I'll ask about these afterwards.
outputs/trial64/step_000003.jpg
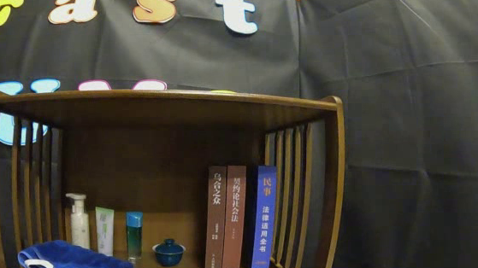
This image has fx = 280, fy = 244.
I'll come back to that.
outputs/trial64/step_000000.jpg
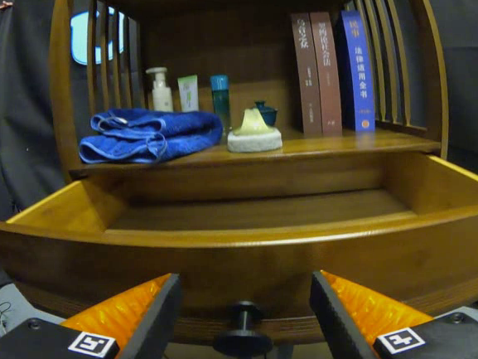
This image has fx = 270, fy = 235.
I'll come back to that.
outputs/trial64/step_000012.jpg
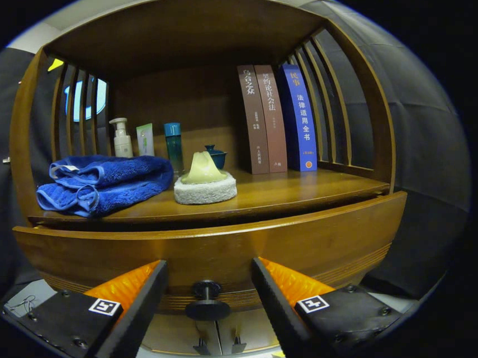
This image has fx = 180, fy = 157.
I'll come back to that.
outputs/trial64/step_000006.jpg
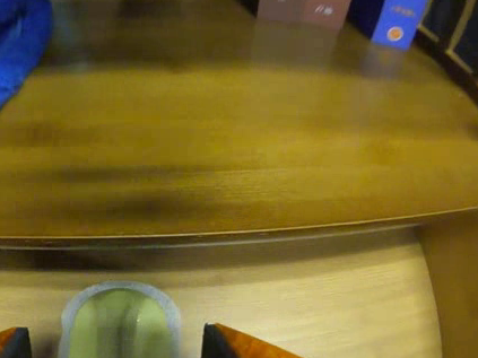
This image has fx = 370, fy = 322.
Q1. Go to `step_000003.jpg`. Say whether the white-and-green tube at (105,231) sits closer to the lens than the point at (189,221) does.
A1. yes

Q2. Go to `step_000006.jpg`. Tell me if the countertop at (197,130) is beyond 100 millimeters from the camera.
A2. yes

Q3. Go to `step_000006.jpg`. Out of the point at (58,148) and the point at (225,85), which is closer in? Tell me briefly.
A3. The point at (58,148), I think.

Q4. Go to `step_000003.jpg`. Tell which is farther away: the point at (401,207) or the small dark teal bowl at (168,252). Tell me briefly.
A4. The point at (401,207) is further.

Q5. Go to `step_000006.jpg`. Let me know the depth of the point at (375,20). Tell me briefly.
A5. Around 262 millimeters.

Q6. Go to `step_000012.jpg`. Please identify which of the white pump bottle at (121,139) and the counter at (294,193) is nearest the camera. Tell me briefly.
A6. The counter, I think.

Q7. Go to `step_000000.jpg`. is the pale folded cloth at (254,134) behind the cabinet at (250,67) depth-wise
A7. no

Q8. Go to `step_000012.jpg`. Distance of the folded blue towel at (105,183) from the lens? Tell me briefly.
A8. It's roughly 167 millimeters from the lens.

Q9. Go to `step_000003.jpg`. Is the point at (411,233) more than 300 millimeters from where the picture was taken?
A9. yes

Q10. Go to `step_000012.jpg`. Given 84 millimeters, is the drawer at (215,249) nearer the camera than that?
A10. no

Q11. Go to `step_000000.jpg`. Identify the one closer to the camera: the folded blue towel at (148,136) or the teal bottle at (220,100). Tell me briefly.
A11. The folded blue towel, it seems.

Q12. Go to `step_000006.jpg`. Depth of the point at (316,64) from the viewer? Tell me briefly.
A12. Its depth is about 232 millimeters.

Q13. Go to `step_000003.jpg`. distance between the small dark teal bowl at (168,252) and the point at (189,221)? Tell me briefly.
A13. ~148 millimeters

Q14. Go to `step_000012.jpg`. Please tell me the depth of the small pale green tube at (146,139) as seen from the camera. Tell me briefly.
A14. I'd say 375 millimeters.

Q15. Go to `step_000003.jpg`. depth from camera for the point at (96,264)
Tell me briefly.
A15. Its depth is about 389 millimeters.

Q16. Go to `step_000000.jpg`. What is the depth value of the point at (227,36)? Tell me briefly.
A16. About 586 millimeters from the camera.

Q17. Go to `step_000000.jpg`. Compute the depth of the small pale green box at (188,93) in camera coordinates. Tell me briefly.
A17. Maybe 552 millimeters.

